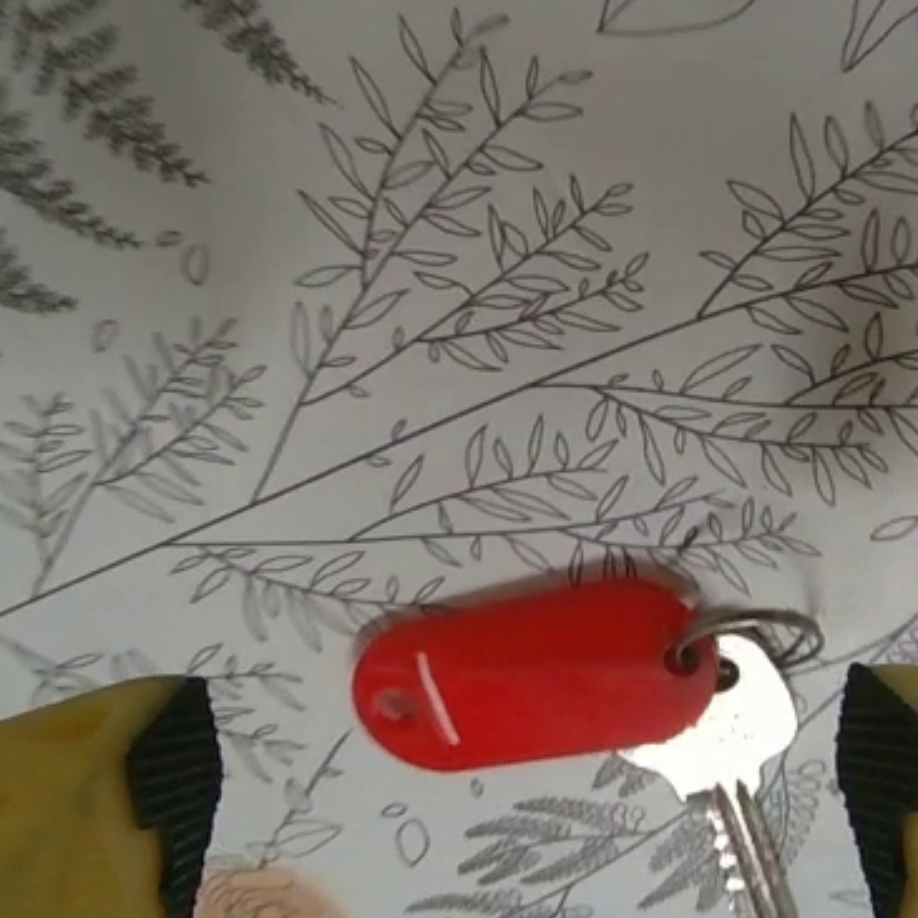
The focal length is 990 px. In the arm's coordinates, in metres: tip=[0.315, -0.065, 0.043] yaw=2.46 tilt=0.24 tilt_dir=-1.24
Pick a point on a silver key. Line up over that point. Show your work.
Silver key: at (713, 763)
Going straight down, the gripper lands at: (574, 551)
Error right in the picture ≈ 0.019 m
Error up in the picture ≈ -0.030 m
Picture right, in the arm's axes = (cos(yaw), sin(yaw)) = (cos(2.46), sin(2.46)) = (-0.777, 0.630)
Picture up, in the arm's axes = (-sin(yaw), cos(yaw)) = (-0.630, -0.777)
Move = error right * picture right + error up * picture up = 0.019 * (-0.777, 0.630) + (-0.030) * (-0.630, -0.777) = (0.004, 0.035) m
Target = tip + move = (0.315, -0.065) + (0.004, 0.035) = (0.319, -0.030) m
Distance to move = sqrt(0.004^2 + 0.035^2) = 0.035 m
Already lined up (within 0.02 m)? 0.035 >= 0.02, so no
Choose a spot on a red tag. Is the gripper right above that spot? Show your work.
Red tag: at (562, 670)
Going straight down, the gripper lands at: (574, 551)
Error right in the picture ≈ 0.000 m
Error up in the picture ≈ -0.014 m
Picture right, in the arm's axes = (cos(yaw), sin(yaw)) = (cos(2.46), sin(2.46)) = (-0.777, 0.630)
Picture up, in the arm's axes = (-sin(yaw), cos(yaw)) = (-0.630, -0.777)
Move = error right * picture right + error up * picture up = 0.000 * (-0.777, 0.630) + (-0.014) * (-0.630, -0.777) = (0.009, 0.011) m
Target = tip + move = (0.315, -0.065) + (0.009, 0.011) = (0.324, -0.054) m
Distance to move = sqrt(0.009^2 + 0.011^2) = 0.014 m
Lined up (within 0.02 m)? 0.014 < 0.02, so yes
